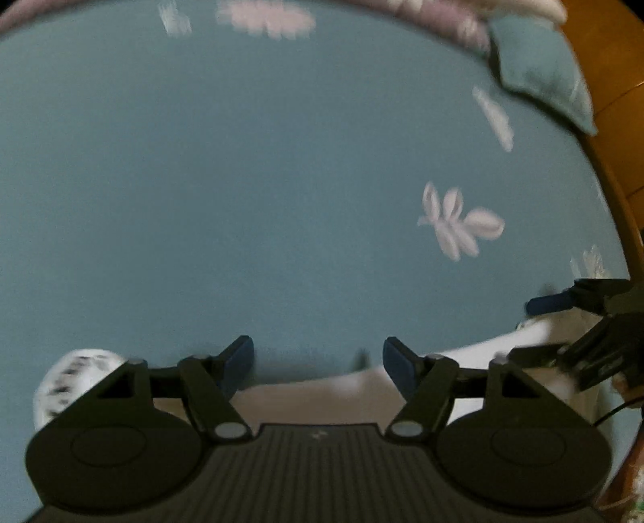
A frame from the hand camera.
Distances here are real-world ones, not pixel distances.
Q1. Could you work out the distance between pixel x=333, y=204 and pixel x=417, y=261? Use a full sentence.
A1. Between pixel x=333, y=204 and pixel x=417, y=261, the distance is 8.6 centimetres.

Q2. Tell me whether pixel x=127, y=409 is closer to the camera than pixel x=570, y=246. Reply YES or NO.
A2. YES

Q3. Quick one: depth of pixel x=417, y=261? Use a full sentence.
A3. The camera is separated from pixel x=417, y=261 by 24.9 centimetres.

